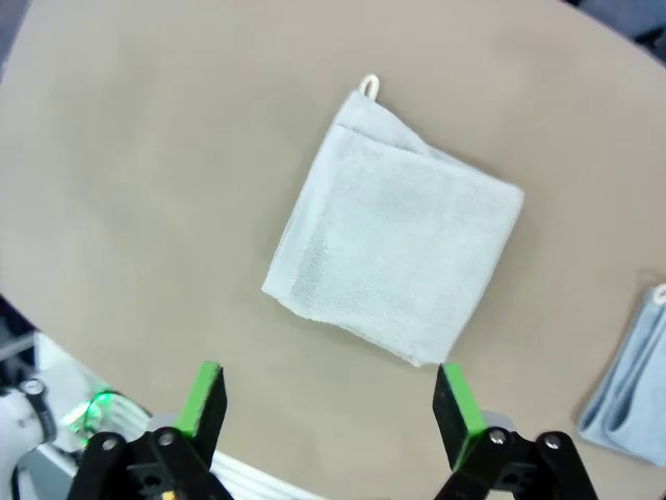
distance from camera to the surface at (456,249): 29.2 centimeters
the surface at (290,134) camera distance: 32.4 centimeters
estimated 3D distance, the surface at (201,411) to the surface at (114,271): 36.0 centimeters
